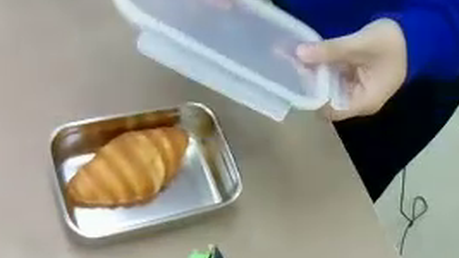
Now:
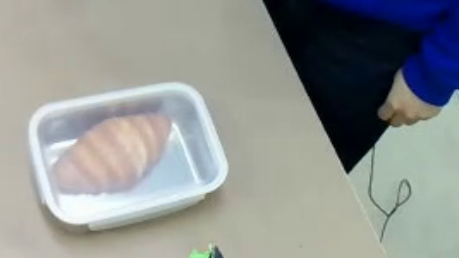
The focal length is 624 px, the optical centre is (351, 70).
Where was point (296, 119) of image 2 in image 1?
[313, 133]
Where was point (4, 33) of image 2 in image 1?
[20, 49]
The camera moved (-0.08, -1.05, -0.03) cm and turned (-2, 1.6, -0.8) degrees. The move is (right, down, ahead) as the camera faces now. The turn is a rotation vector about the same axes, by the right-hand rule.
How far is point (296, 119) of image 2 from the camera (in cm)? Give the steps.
In image 1: (313, 133)
Lens distortion: small
With the camera's turn undone = (313, 133) rotated by (2, -1.6, 0.8) degrees = (295, 111)
Shift in y = 111 - 119 = -8 px, too small to triangulate
Depth ≈ 77.3 cm
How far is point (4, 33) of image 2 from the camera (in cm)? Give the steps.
In image 1: (20, 49)
Lens distortion: too large to triangulate
Depth ≈ 66.4 cm
